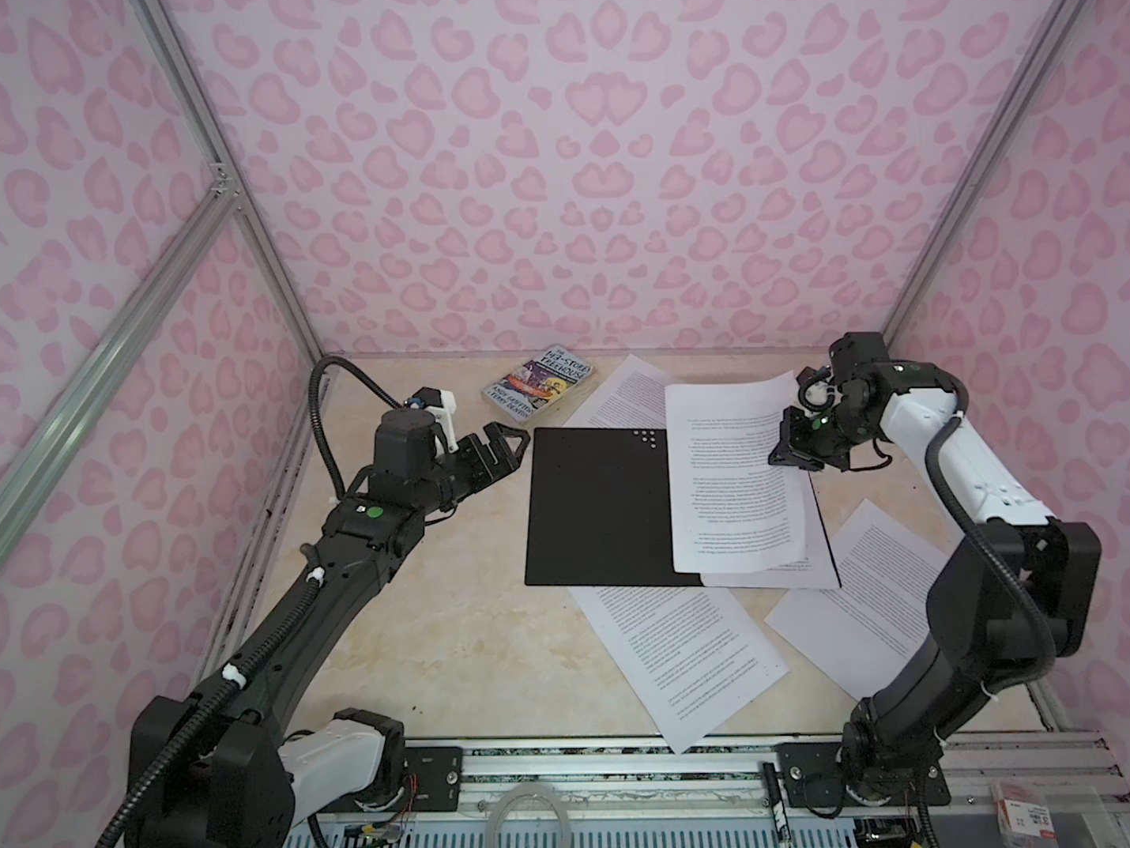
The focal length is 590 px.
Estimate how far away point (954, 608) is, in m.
0.498
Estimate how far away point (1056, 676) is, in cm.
84.9
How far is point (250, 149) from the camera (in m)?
0.935
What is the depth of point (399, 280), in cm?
112.9
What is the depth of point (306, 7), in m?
0.792
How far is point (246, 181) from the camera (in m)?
0.965
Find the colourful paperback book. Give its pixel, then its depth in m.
(542, 380), 1.159 m
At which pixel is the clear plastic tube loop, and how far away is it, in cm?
(566, 832), 71.2 cm
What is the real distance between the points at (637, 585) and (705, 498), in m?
0.175
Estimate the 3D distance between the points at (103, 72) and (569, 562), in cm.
89.4
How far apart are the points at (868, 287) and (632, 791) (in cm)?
96.6
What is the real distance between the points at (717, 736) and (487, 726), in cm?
30.6
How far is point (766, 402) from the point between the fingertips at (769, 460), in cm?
10.3
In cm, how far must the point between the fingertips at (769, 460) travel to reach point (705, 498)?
11.1
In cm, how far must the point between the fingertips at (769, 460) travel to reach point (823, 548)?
20.2
